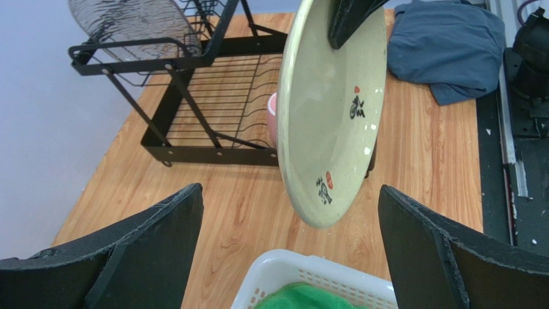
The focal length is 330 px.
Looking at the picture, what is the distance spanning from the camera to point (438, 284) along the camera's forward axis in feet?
0.283

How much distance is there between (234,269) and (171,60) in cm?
30.8

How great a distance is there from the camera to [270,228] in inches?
20.48

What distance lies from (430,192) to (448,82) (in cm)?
21.0

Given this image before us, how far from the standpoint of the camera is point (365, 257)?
460 mm

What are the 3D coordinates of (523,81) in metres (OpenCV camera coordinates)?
(0.399, -0.117, 0.501)

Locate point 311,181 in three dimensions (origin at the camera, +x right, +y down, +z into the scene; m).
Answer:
(0.023, 0.016, 0.200)

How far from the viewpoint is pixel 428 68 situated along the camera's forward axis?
576 millimetres

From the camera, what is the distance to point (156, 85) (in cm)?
78.7

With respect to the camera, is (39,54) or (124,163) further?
(124,163)

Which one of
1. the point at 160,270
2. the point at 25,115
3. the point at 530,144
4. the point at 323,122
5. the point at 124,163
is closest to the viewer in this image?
the point at 160,270

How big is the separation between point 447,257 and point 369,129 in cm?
17.8

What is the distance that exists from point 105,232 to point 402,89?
602 mm

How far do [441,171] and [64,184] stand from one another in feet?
2.173

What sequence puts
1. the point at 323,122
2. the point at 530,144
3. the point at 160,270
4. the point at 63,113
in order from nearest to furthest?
the point at 160,270, the point at 323,122, the point at 530,144, the point at 63,113

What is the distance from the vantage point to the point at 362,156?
0.247 meters

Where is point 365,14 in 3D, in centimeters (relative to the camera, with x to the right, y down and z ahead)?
(5.1, -7.8, 18.0)

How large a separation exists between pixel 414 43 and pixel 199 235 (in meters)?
0.515

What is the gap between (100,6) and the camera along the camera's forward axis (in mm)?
398

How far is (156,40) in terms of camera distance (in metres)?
0.385

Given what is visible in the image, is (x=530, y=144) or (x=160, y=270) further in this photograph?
(x=530, y=144)

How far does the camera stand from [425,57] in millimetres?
585

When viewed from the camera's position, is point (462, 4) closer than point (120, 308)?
No
